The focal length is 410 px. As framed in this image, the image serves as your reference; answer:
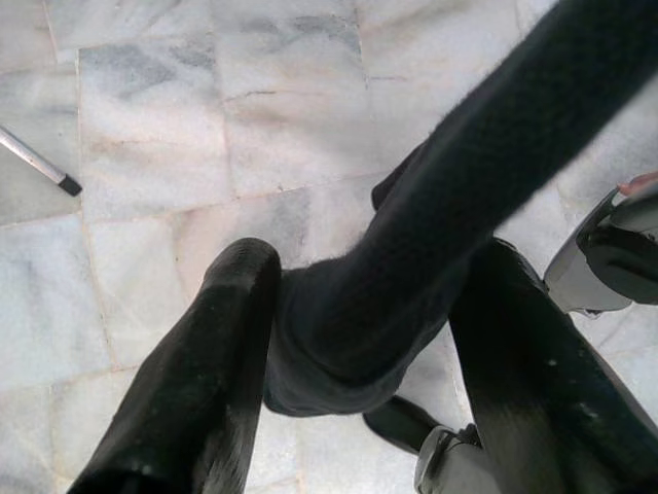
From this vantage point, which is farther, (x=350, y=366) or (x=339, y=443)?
(x=339, y=443)

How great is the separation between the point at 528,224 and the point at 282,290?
2.372ft

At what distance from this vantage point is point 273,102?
0.755m

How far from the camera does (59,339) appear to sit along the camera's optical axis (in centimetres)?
66.9

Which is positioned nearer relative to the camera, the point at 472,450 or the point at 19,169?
the point at 472,450

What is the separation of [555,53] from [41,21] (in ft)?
3.370

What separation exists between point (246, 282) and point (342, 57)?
79.1 centimetres

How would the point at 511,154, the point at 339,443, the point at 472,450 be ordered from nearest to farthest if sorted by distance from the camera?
the point at 511,154
the point at 472,450
the point at 339,443

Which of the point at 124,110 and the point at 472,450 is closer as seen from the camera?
the point at 472,450

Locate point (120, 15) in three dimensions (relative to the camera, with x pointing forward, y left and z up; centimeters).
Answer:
(79.0, 40.8, 45.4)

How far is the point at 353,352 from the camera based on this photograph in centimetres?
6.9

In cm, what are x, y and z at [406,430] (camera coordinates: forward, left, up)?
(61.0, -11.5, -27.2)

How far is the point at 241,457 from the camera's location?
63 mm

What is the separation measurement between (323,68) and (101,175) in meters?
0.449

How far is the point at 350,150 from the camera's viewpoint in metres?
0.738

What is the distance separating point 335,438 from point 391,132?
53.0 cm

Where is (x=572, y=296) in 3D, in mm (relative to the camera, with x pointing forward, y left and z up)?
(445, -265, -53)

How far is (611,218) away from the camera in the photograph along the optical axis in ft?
1.159

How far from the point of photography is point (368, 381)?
0.072 metres

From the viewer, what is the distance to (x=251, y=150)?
73.6 centimetres

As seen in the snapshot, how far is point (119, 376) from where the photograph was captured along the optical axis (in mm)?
658

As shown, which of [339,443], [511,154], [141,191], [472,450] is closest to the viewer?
[511,154]

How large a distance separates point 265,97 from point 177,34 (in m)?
0.221
